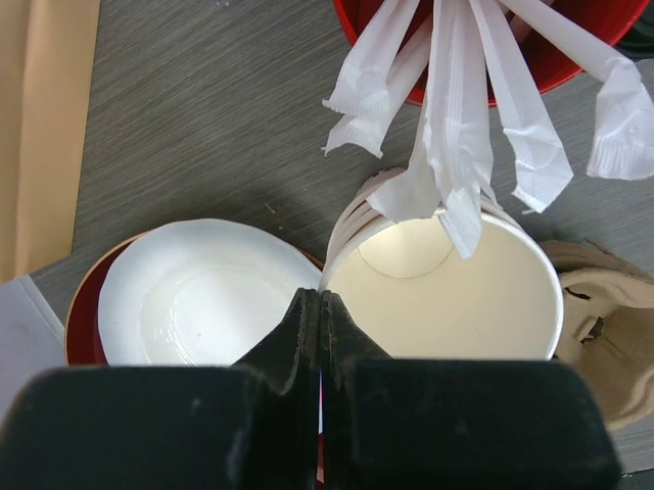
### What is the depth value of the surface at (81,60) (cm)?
28.7

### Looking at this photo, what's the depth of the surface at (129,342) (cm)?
33.0

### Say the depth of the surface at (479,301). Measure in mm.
178

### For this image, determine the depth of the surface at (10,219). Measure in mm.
278

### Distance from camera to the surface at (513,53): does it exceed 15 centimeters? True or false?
False.

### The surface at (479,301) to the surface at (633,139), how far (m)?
0.106

